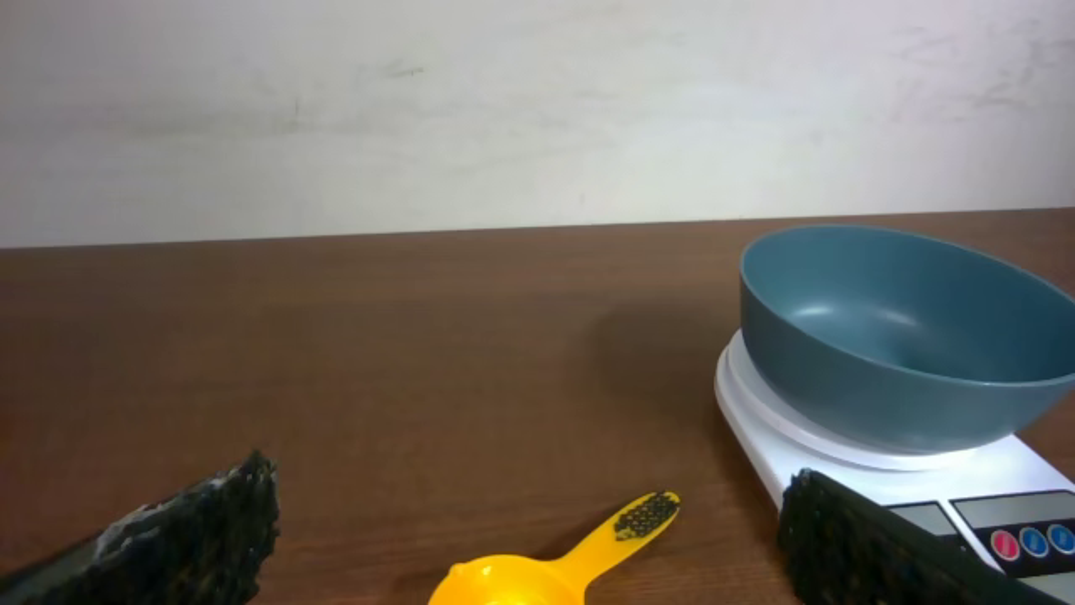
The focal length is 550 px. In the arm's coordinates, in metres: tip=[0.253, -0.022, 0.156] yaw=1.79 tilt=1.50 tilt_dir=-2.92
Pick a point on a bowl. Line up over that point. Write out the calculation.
Bowl: at (909, 336)
Spot straight below the gripper: below the image
Error right in the image ≈ 0.241 m
Error up in the image ≈ 0.230 m
Image right, in the arm's axes = (cos(yaw), sin(yaw)) = (cos(1.79), sin(1.79)) = (-0.217, 0.976)
Image up, in the arm's axes = (-sin(yaw), cos(yaw)) = (-0.976, -0.217)
Move = error right * image right + error up * image up = 0.241 * (-0.217, 0.976) + 0.230 * (-0.976, -0.217) = (-0.277, 0.185) m
New position = tip + move = (0.253, -0.022) + (-0.277, 0.185) = (-0.024, 0.163) m
Distance to move = sqrt((-0.277)^2 + 0.185^2) = 0.333 m
Lined up already (within 0.02 m)? 0.333 >= 0.02, so no
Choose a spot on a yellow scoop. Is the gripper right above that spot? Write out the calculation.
Yellow scoop: at (501, 578)
Spot straight below the gripper: below the image
Error right in the image ≈ -0.016 m
Error up in the image ≈ 0.073 m
Image right, in the arm's axes = (cos(yaw), sin(yaw)) = (cos(1.79), sin(1.79)) = (-0.217, 0.976)
Image up, in the arm's axes = (-sin(yaw), cos(yaw)) = (-0.976, -0.217)
Move = error right * image right + error up * image up = -0.016 * (-0.217, 0.976) + 0.073 * (-0.976, -0.217) = (-0.068, -0.031) m
New position = tip + move = (0.253, -0.022) + (-0.068, -0.031) = (0.185, -0.053) m
Distance to move = sqrt((-0.068)^2 + (-0.031)^2) = 0.075 m
Lined up (within 0.02 m)? 0.075 >= 0.02, so no
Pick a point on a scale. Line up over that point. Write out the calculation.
Scale: at (986, 496)
Spot straight below the gripper: below the image
Error right in the image ≈ 0.227 m
Error up in the image ≈ 0.124 m
Image right, in the arm's axes = (cos(yaw), sin(yaw)) = (cos(1.79), sin(1.79)) = (-0.217, 0.976)
Image up, in the arm's axes = (-sin(yaw), cos(yaw)) = (-0.976, -0.217)
Move = error right * image right + error up * image up = 0.227 * (-0.217, 0.976) + 0.124 * (-0.976, -0.217) = (-0.170, 0.195) m
New position = tip + move = (0.253, -0.022) + (-0.170, 0.195) = (0.083, 0.173) m
Distance to move = sqrt((-0.170)^2 + 0.195^2) = 0.259 m
Lined up already (within 0.02 m)? 0.259 >= 0.02, so no
